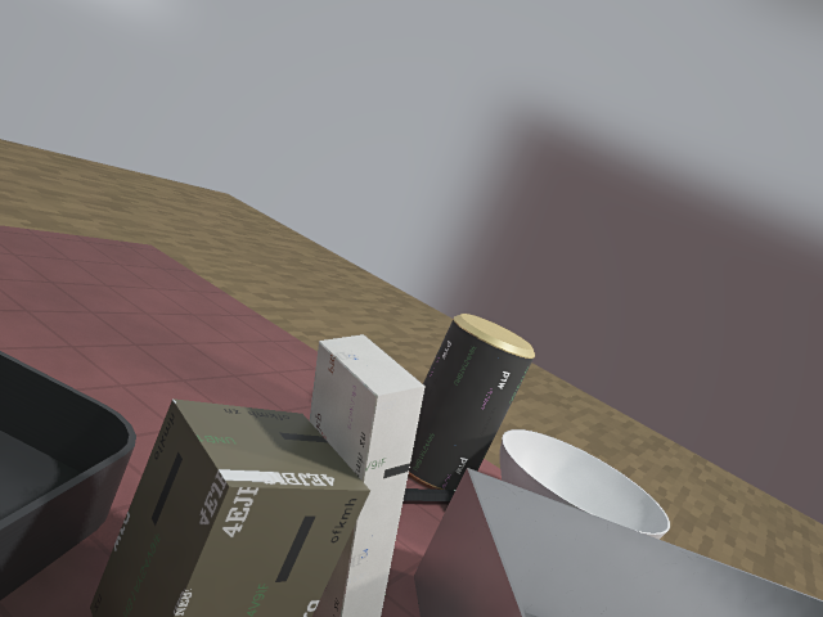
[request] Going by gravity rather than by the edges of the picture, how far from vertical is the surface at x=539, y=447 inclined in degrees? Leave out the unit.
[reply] 21
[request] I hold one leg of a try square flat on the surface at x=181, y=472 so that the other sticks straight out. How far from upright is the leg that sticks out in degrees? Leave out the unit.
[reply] 90
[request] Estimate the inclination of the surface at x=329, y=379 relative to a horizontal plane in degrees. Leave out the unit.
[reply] 72
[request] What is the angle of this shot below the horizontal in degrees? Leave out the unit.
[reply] 11
